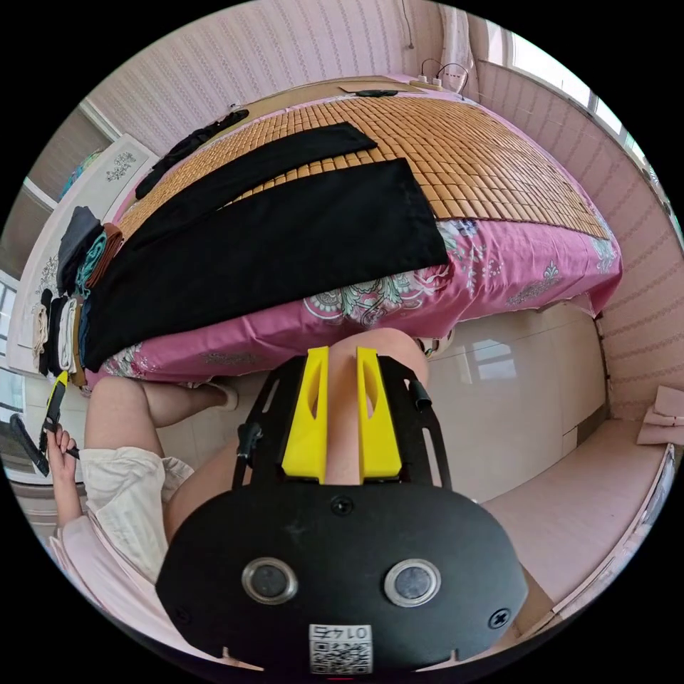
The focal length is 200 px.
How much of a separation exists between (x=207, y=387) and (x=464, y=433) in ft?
2.710

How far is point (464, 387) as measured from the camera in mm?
546

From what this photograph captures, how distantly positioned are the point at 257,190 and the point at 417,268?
28.9 centimetres

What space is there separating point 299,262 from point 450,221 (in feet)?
0.617

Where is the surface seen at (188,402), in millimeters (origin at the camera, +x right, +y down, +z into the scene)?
(-430, 145, 447)

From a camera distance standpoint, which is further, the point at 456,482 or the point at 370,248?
the point at 456,482

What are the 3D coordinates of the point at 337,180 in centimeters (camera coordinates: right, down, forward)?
(-0.8, -23.2, 21.7)

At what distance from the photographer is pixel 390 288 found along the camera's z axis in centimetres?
20.5

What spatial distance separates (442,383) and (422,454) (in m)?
0.572

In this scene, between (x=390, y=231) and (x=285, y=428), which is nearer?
(x=285, y=428)

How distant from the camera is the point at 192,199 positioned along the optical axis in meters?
0.255

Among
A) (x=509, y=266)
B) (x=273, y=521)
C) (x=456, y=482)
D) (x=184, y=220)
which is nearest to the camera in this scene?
(x=273, y=521)

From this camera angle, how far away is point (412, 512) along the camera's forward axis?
0.134 ft

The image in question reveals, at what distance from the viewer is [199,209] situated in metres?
0.248

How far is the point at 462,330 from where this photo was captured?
1.908ft

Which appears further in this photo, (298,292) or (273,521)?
(298,292)

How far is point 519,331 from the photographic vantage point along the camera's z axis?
0.551 metres

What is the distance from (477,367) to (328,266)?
582 mm

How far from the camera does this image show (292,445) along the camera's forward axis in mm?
64

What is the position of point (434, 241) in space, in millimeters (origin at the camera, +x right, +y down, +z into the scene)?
(99, -118, 185)

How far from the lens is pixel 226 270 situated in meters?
0.218

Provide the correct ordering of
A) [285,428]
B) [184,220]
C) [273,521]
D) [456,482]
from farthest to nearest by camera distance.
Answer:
[456,482] → [184,220] → [285,428] → [273,521]

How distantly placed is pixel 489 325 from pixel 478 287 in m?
0.503
